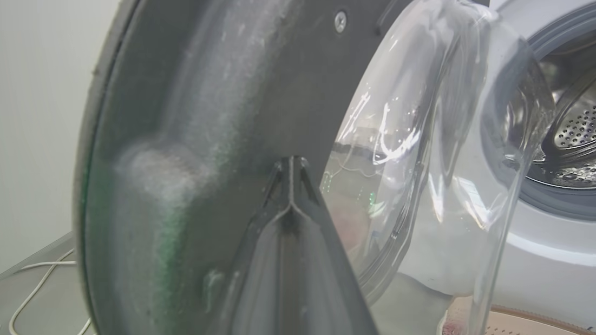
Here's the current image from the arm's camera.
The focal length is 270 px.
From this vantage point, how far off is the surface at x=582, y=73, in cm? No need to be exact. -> approximately 36 centimeters
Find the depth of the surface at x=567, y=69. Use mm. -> approximately 361 millimeters
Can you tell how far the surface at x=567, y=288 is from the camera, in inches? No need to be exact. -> approximately 19 inches
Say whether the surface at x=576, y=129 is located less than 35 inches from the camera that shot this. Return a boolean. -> true
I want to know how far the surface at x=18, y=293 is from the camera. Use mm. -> approximately 650 millimeters
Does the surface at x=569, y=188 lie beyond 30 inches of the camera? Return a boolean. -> false
